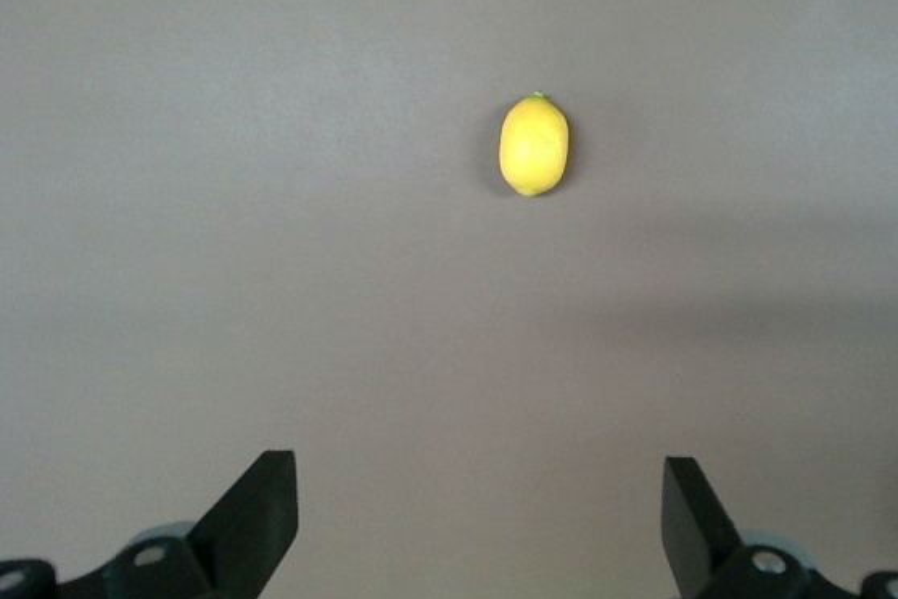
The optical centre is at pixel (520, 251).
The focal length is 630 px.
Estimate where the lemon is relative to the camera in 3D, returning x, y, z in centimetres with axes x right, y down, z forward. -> (1.3, -10.1, 53.2)
